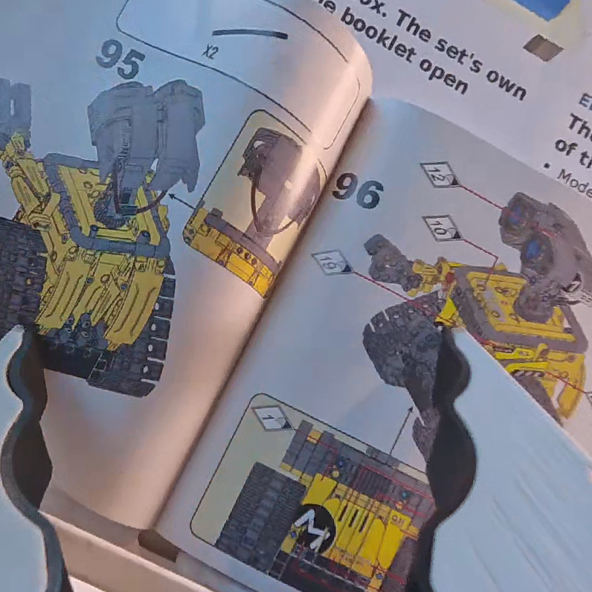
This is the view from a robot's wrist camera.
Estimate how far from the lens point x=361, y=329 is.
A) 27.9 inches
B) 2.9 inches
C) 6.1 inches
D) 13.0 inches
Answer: C
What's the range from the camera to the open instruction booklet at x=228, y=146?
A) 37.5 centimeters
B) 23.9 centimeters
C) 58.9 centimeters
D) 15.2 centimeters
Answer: D
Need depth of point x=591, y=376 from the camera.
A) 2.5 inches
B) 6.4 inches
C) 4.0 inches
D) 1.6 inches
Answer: B
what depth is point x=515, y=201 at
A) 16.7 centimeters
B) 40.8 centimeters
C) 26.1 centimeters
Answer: A
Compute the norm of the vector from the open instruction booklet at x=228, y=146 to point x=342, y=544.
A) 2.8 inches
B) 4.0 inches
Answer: B
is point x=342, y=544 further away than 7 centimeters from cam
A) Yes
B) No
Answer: A
